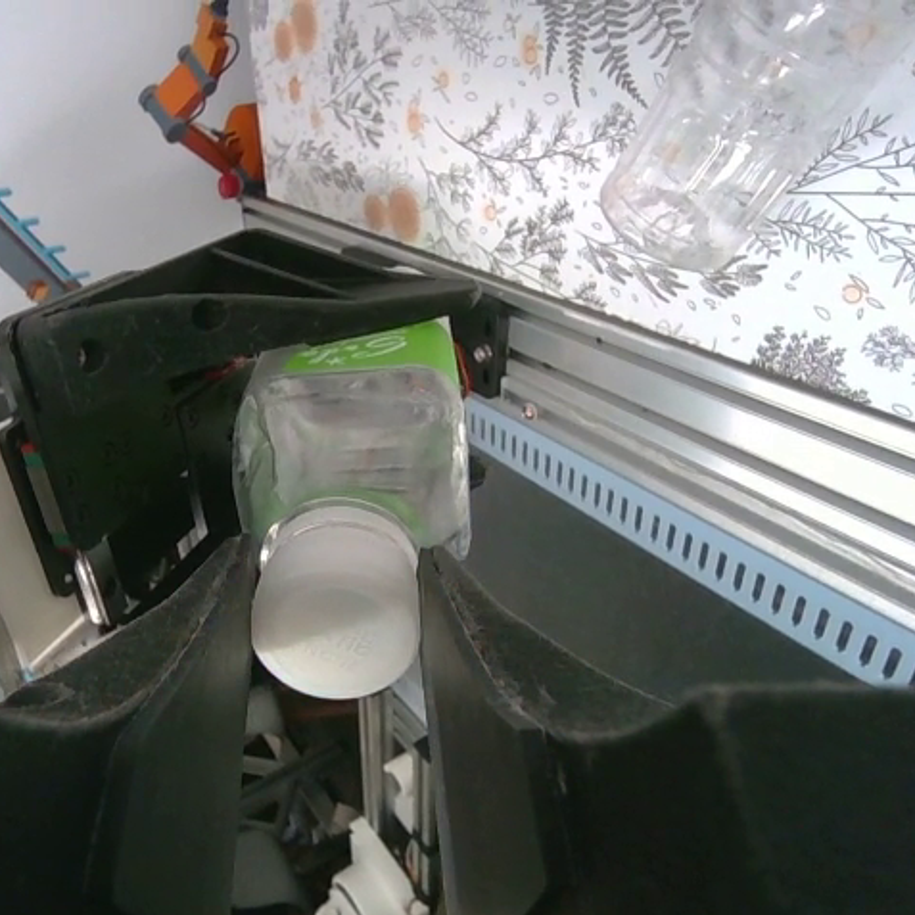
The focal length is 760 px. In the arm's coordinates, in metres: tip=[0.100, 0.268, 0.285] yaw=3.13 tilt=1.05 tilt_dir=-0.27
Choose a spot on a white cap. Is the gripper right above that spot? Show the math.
White cap: at (336, 599)
Where the gripper would land: right of the picture
Offset right in the picture ~ 0.013 m (measured in the arm's xy plane; from this camera angle, the point appears left of the landing spot)
Offset up in the picture ~ 0.004 m
Picture right, in the arm's axes = (cos(yaw), sin(yaw)) = (cos(3.13), sin(3.13)) = (-1.000, 0.012)
Picture up, in the arm's axes = (-sin(yaw), cos(yaw)) = (-0.012, -1.000)
Move = offset right * picture right + offset up * picture up = 0.013 * (-1.000, 0.012) + 0.004 * (-0.012, -1.000) = (-0.013, -0.004) m
Goal = tip + move = (0.100, 0.268) + (-0.013, -0.004) = (0.087, 0.264) m
Distance to move = sqrt((-0.013)**2 + (-0.004)**2) = 0.014 m
Lined up (within 0.02 m)? 0.014 < 0.02, so yes
